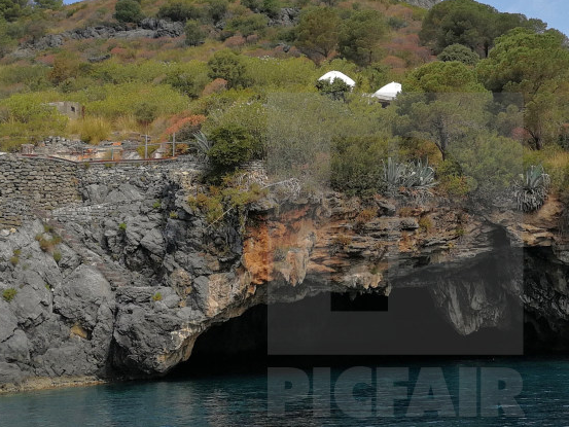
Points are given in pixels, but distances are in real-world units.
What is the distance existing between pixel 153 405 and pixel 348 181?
12.6 m

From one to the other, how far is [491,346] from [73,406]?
864 inches

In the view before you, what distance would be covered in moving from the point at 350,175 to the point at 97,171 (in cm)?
1110

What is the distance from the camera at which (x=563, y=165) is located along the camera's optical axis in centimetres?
3563

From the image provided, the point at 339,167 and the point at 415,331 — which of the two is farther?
the point at 415,331

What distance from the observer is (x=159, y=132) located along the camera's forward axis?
43395mm

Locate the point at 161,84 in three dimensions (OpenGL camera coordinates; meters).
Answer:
(-8.52, 9.08, -55.45)

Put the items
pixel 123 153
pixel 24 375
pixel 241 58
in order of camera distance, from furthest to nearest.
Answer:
pixel 241 58
pixel 123 153
pixel 24 375

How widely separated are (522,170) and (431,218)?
15.8 ft

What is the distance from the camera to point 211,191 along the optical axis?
31.9 meters

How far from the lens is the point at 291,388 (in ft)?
91.5

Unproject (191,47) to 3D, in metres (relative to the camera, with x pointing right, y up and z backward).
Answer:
(-8.94, 16.39, -77.31)

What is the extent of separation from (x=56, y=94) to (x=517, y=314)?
36.3 m

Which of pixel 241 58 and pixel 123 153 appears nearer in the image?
pixel 123 153

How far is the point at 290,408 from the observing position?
22.9 m

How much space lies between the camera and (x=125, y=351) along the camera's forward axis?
3054 centimetres

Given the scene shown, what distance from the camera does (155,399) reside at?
25.9 m

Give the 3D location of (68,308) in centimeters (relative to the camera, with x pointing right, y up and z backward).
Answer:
(-810, -359, -3067)

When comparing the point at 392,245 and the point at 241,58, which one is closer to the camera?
the point at 392,245

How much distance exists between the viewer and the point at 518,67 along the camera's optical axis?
145ft

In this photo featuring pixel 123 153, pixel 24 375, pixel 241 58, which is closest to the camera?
pixel 24 375

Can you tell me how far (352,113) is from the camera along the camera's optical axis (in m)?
36.7

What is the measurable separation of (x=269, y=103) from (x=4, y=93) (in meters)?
32.8
